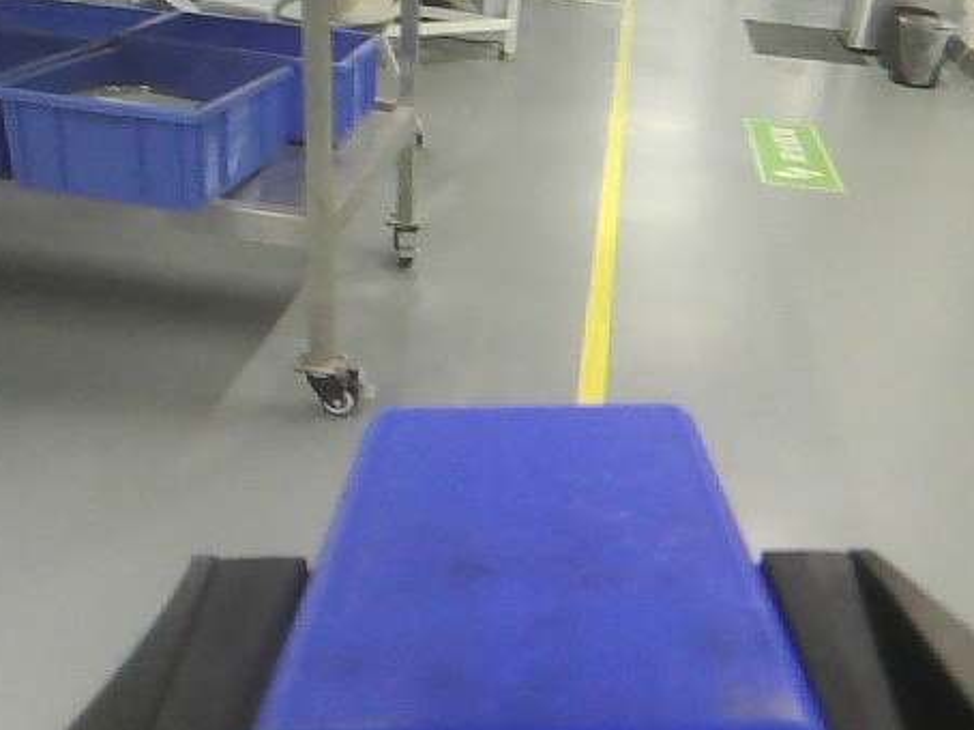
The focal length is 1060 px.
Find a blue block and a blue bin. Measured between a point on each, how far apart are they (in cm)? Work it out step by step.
Blue block: at (541, 683), depth ≈ 8.3 cm
Blue bin: at (121, 151), depth ≈ 167.0 cm
Difference across the image ≈ 72.0 cm
Depth difference = 167.0 − 8.3 = 158.7 cm
Total distance = √(difference across the image² + depth difference²) = √(72.0² + 158.7²) = 174.3 cm
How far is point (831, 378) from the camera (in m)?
2.288
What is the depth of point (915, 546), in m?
1.834
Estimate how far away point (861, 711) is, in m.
0.090
